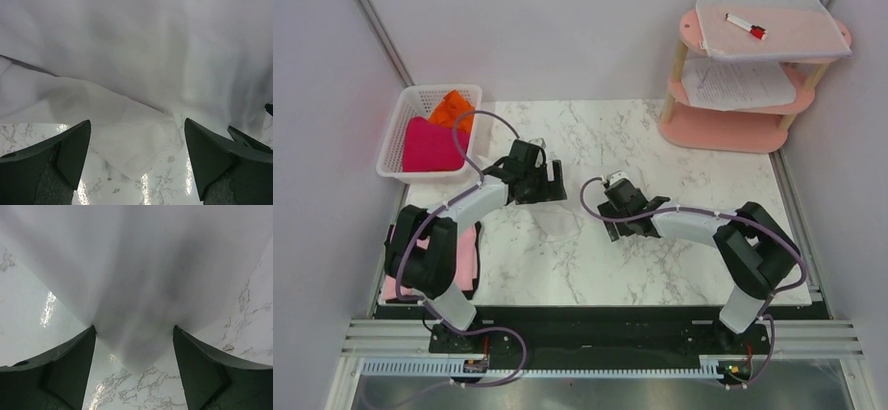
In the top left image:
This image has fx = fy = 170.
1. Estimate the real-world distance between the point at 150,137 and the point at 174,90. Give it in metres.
Just about 0.070 metres.
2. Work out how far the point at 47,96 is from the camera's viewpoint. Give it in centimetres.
That's 17.6 centimetres.
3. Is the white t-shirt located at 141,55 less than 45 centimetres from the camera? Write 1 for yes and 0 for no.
1
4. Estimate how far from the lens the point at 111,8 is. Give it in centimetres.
I'd estimate 17.0 centimetres.
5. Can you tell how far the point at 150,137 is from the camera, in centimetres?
The point at 150,137 sits about 22.7 centimetres away.
